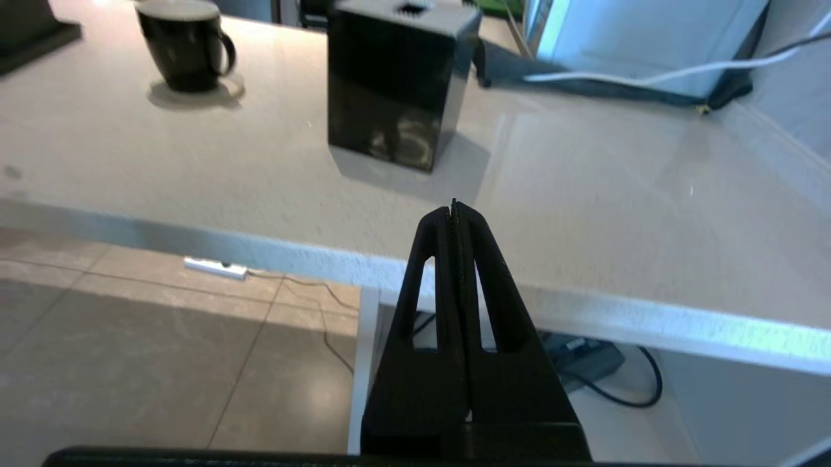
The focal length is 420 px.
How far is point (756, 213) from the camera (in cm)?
49.2
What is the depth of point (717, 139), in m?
0.63
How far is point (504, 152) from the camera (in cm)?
51.2
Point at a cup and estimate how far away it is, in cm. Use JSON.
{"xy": [183, 33], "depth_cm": 47.3}
